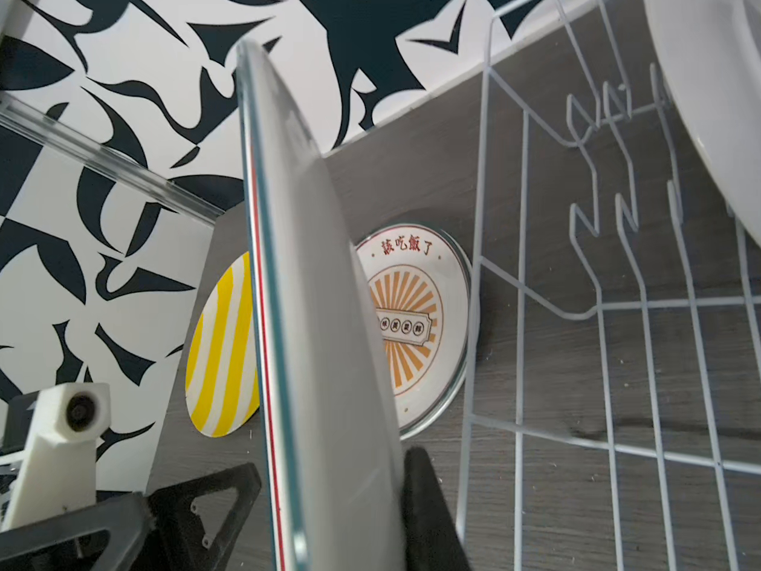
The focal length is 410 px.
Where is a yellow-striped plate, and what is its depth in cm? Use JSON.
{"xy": [222, 395], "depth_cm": 56.2}
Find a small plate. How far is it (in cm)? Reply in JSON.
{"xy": [746, 86], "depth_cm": 16.8}
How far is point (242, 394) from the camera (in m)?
0.54
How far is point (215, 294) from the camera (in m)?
0.68
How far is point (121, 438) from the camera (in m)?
0.66
